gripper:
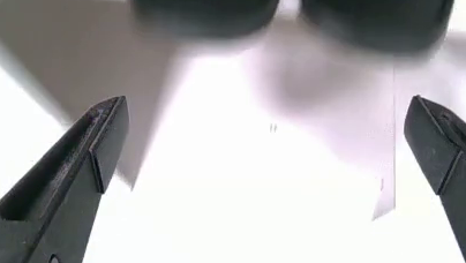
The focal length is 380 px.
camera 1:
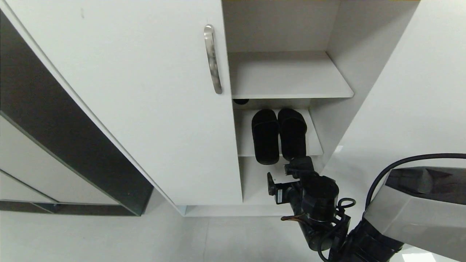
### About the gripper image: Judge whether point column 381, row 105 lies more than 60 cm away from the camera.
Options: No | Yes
No

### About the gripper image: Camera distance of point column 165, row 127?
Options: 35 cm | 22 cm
35 cm

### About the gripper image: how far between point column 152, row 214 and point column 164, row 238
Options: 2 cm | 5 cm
2 cm

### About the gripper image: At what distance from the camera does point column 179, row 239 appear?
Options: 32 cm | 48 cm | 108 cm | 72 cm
32 cm

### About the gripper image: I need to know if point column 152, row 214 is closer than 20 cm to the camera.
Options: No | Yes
No

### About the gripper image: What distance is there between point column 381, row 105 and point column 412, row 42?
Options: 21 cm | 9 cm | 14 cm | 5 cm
21 cm

